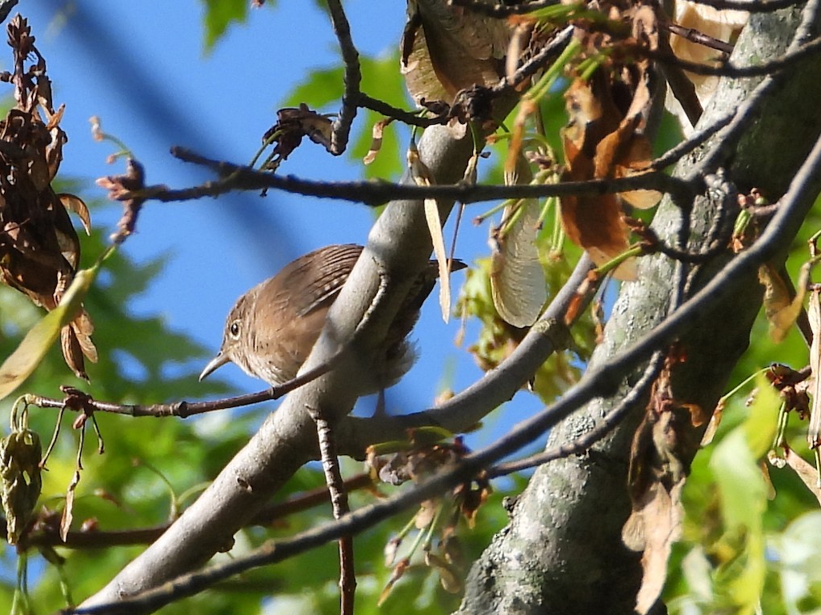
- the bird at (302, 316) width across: 5.5 cm
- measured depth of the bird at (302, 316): 62.0 cm
